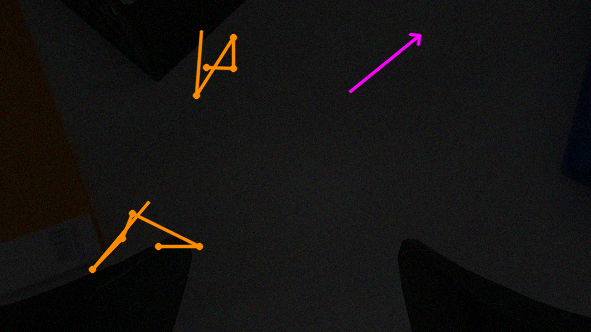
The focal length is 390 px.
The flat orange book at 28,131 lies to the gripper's left.
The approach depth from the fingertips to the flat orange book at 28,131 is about 14.2 cm.
